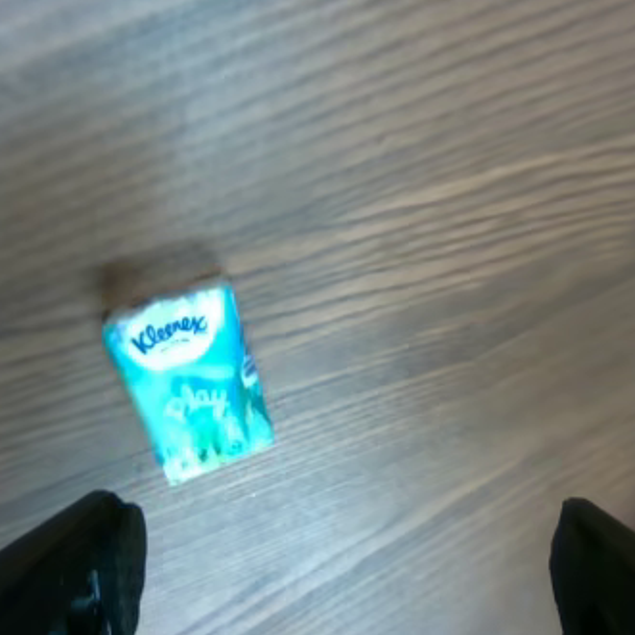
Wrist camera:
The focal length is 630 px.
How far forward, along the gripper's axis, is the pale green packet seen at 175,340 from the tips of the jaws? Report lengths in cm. 14.1 cm
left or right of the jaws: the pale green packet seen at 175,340 left
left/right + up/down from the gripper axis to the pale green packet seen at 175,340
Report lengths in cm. left 6.7 cm / down 4.8 cm
